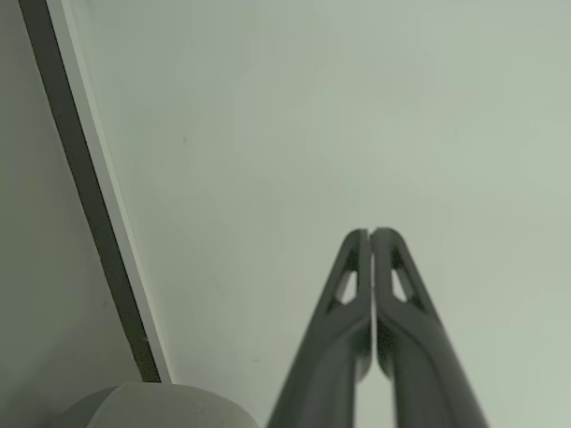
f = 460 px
Q: Distance of pixel [336, 103] from the lens?
A: approx. 0.619 m
Q: How far back from the lens is pixel [479, 342]?
A: approx. 0.822 m
Q: I'd like the distance from the camera to pixel [501, 399].
A: approx. 0.899 m
Q: what depth is pixel [168, 411] at
A: approx. 0.677 m
Q: Please tell me whether pixel [119, 45] or pixel [458, 327] is farther from the camera.
A: pixel [458, 327]
Q: Quick one: depth of pixel [156, 390]?
A: approx. 0.706 m
